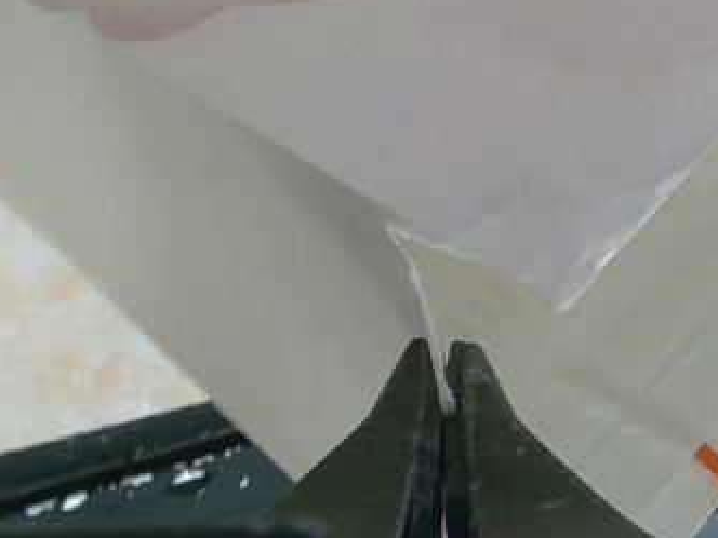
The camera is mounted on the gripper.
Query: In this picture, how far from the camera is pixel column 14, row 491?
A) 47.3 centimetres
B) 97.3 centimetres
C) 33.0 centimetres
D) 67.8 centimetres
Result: A
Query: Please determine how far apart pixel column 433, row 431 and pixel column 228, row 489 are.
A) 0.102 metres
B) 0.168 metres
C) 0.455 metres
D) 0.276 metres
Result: C
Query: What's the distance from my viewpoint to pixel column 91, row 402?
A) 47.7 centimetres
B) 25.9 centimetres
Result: A
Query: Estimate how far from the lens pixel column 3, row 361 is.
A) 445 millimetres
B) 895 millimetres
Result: A
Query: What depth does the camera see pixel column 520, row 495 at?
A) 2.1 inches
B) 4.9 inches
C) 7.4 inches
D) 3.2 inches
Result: D
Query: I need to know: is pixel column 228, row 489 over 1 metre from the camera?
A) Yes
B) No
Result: B
